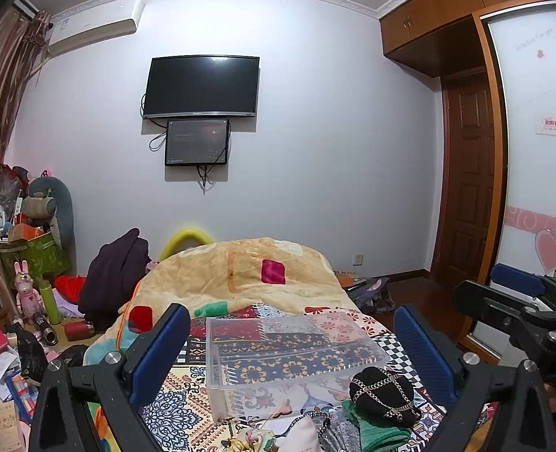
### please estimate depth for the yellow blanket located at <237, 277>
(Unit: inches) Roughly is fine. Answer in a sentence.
The yellow blanket located at <237, 277> has a depth from the camera of 31 in.

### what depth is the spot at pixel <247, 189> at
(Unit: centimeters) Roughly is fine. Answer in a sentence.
From where the picture was taken, the spot at pixel <247, 189> is about 159 cm away.

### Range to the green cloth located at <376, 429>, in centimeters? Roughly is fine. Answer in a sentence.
From where the picture was taken, the green cloth located at <376, 429> is about 19 cm away.

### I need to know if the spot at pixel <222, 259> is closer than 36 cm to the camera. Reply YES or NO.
NO

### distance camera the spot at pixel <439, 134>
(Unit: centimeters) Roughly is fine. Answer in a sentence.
Looking through the camera, the spot at pixel <439, 134> is about 186 cm away.

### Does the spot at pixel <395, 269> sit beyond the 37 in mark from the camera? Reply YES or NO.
YES

